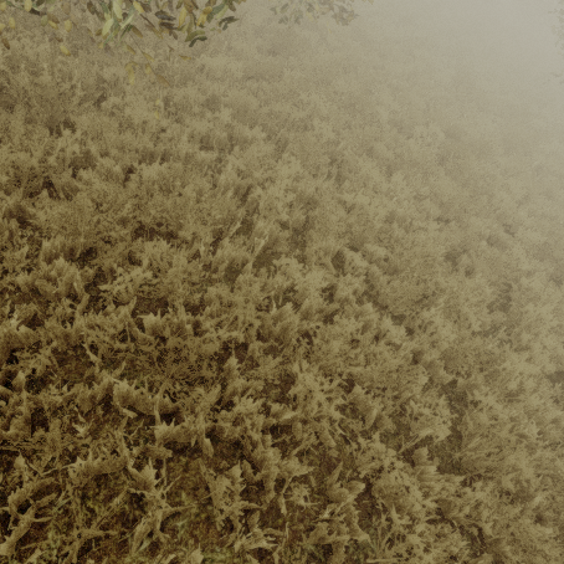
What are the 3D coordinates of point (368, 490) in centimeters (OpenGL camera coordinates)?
(79, -186, -381)

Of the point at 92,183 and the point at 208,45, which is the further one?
the point at 208,45

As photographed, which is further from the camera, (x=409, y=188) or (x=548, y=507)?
(x=409, y=188)

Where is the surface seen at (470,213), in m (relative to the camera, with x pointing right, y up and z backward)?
(3.61, 1.35, -7.46)

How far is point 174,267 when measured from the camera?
3.84m

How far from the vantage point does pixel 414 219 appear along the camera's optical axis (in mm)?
6412

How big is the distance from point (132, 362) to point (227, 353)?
91cm

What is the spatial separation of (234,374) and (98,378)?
116 centimetres

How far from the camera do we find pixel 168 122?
229 inches

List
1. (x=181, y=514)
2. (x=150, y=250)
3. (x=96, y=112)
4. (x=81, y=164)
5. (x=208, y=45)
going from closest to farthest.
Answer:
1. (x=181, y=514)
2. (x=150, y=250)
3. (x=81, y=164)
4. (x=96, y=112)
5. (x=208, y=45)

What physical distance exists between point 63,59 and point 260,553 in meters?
5.74

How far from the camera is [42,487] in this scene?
10.0 ft

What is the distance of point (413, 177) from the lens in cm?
711

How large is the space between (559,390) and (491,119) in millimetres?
8965

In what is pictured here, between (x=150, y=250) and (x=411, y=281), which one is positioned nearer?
(x=150, y=250)

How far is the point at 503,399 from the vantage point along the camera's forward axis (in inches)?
189

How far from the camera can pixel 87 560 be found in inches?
110

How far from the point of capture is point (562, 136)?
11.8 metres

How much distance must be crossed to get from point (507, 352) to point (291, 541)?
3.30 metres

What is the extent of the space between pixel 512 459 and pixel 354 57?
31.5ft

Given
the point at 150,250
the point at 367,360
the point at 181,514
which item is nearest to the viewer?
the point at 181,514

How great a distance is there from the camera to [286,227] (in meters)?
5.62
